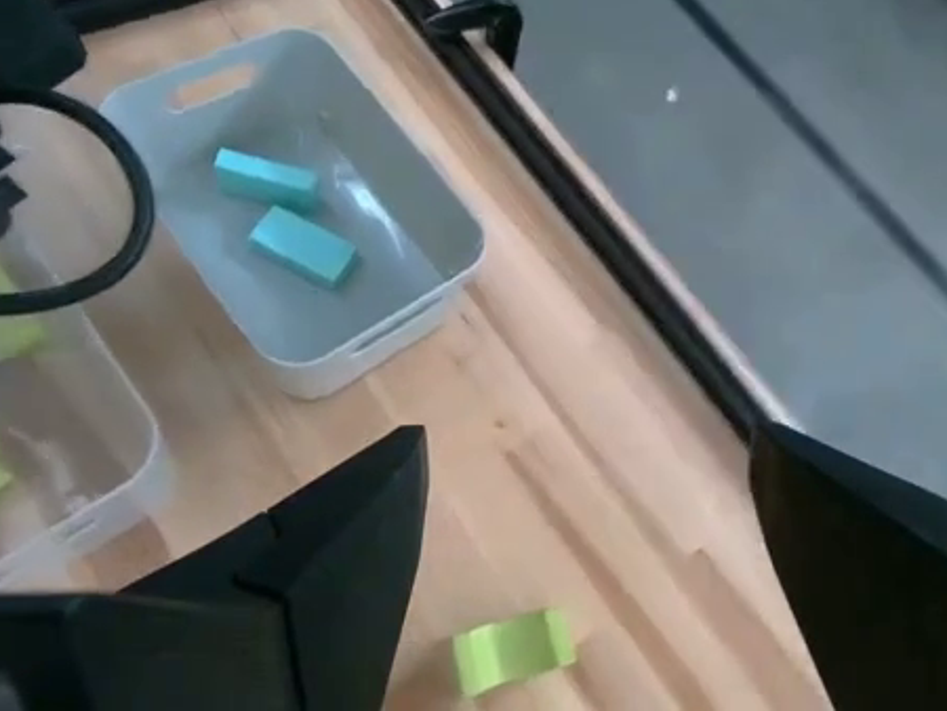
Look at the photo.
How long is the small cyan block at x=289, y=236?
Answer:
0.063m.
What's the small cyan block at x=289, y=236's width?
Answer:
0.033m.
